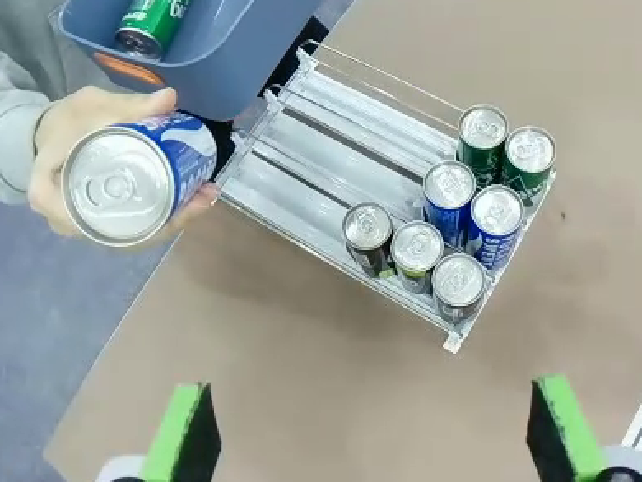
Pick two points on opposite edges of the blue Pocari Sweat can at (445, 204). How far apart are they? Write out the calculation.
Physical size: about 4.3 cm
Edges: (425, 204), (469, 204)
Size in pixels = 469 - 425 = 44 px
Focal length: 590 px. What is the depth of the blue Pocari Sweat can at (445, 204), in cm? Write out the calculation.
Distance = focal length * physical size / size in pixels = 590 * 4.3 / 44 = 57.7 cm
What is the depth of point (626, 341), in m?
0.64
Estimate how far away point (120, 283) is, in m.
1.70
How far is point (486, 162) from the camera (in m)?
0.61
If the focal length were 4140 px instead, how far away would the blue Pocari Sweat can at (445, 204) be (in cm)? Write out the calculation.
Distance = focal length * physical size / size in pixels = 4140 * 4.3 / 44 = 404.6 cm
